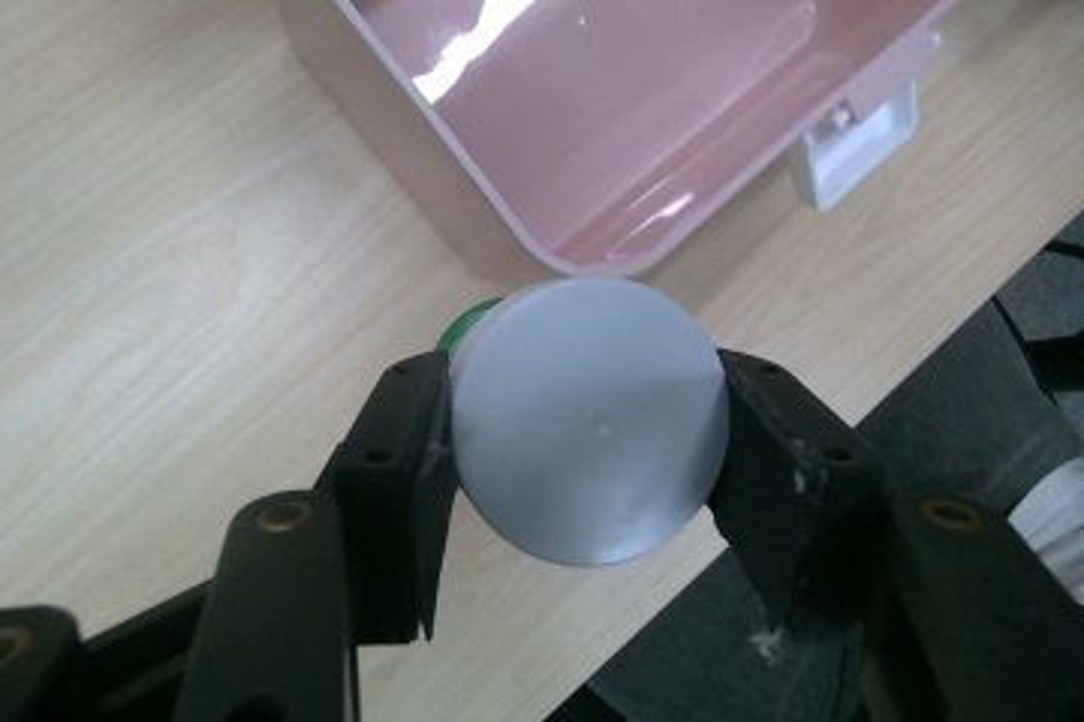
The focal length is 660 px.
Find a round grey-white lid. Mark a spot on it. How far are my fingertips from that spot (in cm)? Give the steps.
Where the fingertips would meet: at (574, 404), depth ≈ 11.4 cm
Round grey-white lid: at (588, 419), depth ≈ 8.5 cm
Forward = object depth − fingertip depth = 8.5 − 11.4 = -2.9 cm
Right of the fingertips ≈ 0.0 cm
Down from the fingertips ≈ 0.0 cm
Distance = √(forward² + right² + down²) = √((-2.9)² + 0.0² + 0.0²) = 2.9 cm
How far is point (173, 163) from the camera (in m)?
0.254
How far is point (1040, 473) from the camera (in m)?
0.416
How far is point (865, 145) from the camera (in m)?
0.199
